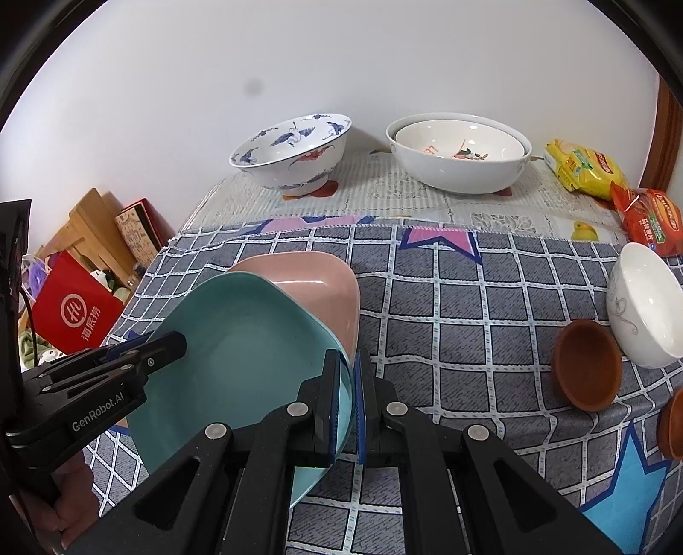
the teal square plate at [239, 342] depth estimate (cm):
16
depth reading for the pink square plate at [316, 282] (cm):
22
line length pixel [543, 303] to the pink square plate at [316, 282] (cm):
20
pixel [543, 303] range from camera (cm):
19
camera depth of pixel [395, 207] (cm):
30
less depth (pixel [420, 351] vs pixel [159, 441]):
pixel [159, 441]
nearest pick (pixel [339, 189], pixel [161, 451]):
pixel [161, 451]
pixel [243, 280] distance from lens (cm):
15
